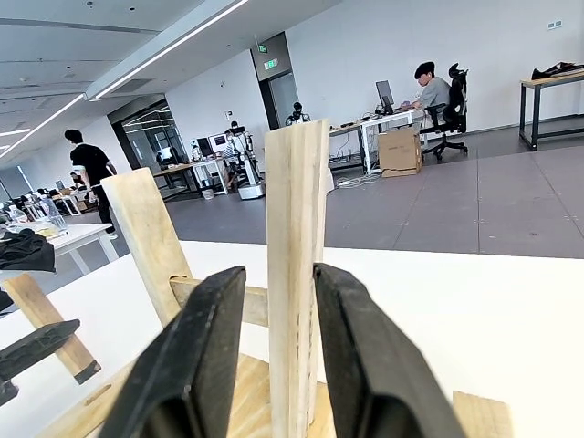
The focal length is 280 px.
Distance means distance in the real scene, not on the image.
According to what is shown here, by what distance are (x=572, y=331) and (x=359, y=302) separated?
12.52 inches

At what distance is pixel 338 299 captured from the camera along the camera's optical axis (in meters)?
0.07

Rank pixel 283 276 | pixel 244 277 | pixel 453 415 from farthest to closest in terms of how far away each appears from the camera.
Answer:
pixel 283 276
pixel 244 277
pixel 453 415

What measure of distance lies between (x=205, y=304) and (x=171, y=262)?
181 mm

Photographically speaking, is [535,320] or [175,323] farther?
[535,320]

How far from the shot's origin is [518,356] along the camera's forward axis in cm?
25.0

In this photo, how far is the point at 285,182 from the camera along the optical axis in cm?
11.9

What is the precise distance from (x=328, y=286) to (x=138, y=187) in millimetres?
197

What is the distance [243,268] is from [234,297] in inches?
0.56

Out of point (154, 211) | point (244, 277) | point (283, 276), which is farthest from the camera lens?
point (154, 211)

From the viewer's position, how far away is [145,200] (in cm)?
22.0

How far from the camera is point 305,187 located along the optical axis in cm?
11.9

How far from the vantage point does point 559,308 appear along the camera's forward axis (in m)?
0.28

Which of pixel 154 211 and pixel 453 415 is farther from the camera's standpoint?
pixel 154 211

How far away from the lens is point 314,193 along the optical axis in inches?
4.85

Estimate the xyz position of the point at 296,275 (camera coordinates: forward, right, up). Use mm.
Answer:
(128, 4, -15)

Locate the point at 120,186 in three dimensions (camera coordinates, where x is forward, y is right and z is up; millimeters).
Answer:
(204, -123, 41)

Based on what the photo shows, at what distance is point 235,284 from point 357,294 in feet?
0.12

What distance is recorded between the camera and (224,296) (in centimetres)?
7.4

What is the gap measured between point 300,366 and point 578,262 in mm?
384

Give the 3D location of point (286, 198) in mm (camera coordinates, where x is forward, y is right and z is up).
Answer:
(120, -1, 19)

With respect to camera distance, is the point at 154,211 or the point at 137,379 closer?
the point at 137,379

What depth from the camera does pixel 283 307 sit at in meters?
0.14
